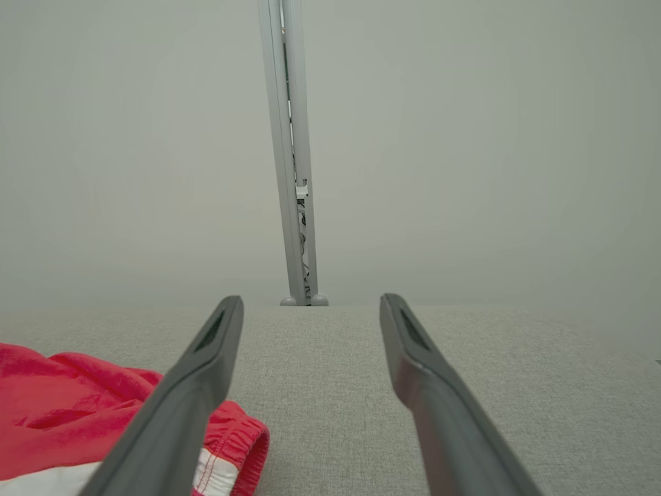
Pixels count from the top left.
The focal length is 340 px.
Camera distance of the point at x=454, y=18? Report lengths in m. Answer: Around 0.582 metres.
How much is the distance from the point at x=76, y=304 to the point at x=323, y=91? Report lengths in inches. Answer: I'd say 30.3 inches.
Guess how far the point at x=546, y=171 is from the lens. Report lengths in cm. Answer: Roughly 66.1 centimetres from the viewpoint.
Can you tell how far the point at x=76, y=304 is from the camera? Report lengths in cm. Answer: Depth: 78.8 centimetres.
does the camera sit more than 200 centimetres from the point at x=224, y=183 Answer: Nope
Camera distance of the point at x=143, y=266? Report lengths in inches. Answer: Its depth is about 29.6 inches.
